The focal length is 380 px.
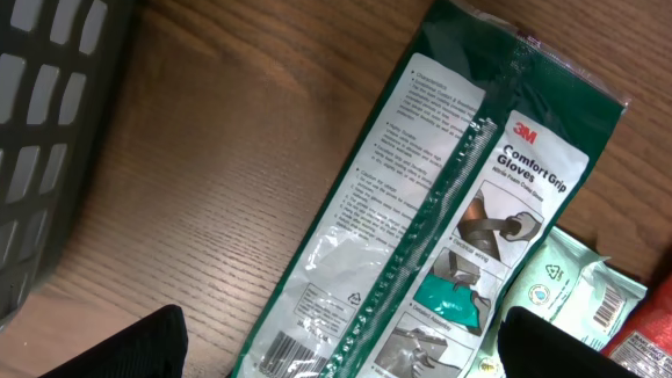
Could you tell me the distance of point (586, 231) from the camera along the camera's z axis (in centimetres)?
25.2

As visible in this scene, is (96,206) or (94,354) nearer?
(94,354)

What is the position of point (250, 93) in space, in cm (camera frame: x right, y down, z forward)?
(-5.3, -5.9, 23.5)

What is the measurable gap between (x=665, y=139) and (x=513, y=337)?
249 millimetres

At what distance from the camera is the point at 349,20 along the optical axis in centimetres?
23.3

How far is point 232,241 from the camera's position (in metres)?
0.245

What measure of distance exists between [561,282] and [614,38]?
16.0cm

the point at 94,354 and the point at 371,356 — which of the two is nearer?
the point at 94,354

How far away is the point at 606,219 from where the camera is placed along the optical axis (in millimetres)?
252

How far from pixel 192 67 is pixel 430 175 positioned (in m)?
0.160

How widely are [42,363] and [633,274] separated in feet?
1.339

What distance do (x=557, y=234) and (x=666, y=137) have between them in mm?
99

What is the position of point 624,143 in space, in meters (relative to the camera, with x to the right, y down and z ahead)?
(0.192, -0.031, 0.246)

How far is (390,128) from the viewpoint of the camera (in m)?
0.230

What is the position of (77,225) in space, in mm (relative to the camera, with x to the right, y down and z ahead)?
(-166, 23, 241)

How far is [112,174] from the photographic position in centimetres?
23.8

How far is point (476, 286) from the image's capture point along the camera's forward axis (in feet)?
0.753

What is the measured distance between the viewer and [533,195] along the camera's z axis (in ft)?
0.745

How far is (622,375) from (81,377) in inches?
3.51

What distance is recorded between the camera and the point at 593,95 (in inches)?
9.27
